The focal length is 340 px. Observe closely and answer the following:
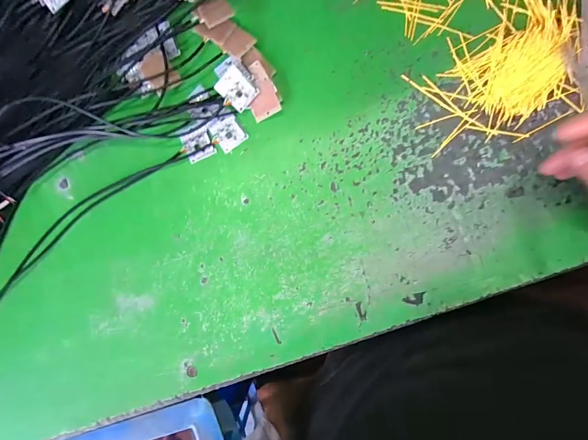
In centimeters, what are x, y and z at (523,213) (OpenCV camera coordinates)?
(18.9, -0.5, 28.3)

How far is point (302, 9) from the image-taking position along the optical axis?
304 millimetres

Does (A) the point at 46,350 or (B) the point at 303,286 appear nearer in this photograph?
(B) the point at 303,286

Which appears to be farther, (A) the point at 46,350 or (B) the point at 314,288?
(A) the point at 46,350

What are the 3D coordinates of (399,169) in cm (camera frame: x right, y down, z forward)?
(9.0, -4.3, 29.3)

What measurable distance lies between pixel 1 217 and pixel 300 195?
0.264m

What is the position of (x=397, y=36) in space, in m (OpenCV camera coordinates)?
(0.090, -0.160, 0.299)

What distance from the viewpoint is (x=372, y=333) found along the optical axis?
0.288m

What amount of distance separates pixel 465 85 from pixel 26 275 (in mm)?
421

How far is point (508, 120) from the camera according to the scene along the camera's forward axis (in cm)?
28.5

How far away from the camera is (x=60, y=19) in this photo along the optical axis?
0.958 ft

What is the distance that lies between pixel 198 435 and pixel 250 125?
0.286 meters

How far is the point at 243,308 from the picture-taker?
296 mm

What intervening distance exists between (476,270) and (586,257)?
0.086m

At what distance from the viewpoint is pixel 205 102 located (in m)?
0.306

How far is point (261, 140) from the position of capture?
0.993ft

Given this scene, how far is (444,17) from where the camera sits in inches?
11.65

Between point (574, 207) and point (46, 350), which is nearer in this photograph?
point (574, 207)

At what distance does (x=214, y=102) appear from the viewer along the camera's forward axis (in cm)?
30.5

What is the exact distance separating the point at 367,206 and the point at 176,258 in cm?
17.2

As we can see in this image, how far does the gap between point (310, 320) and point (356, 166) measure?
0.449 ft
